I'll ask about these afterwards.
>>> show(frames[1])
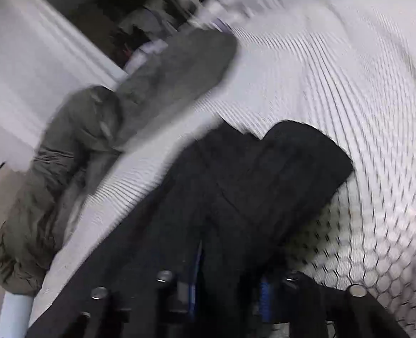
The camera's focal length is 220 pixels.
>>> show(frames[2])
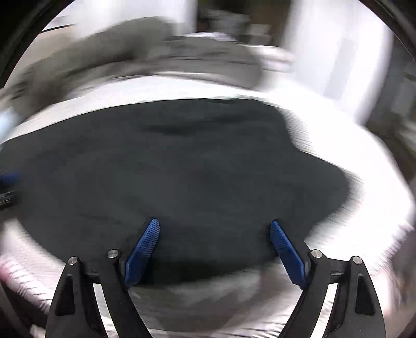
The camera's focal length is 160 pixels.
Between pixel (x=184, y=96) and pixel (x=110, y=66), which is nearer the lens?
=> pixel (x=184, y=96)
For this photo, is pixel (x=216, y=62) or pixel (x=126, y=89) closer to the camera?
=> pixel (x=126, y=89)
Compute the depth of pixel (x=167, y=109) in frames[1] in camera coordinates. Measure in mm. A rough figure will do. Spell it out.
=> five hundred seventeen millimetres
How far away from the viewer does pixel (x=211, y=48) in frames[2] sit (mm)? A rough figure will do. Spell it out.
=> six hundred ten millimetres
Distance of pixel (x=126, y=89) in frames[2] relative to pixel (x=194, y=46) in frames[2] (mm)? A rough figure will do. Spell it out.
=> four hundred sixty millimetres
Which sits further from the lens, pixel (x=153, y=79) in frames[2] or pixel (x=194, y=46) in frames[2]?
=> pixel (x=194, y=46) in frames[2]
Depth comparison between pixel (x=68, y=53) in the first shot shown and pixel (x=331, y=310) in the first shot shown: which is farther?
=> pixel (x=68, y=53) in the first shot shown
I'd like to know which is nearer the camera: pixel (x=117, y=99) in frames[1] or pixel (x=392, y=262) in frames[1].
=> pixel (x=392, y=262) in frames[1]
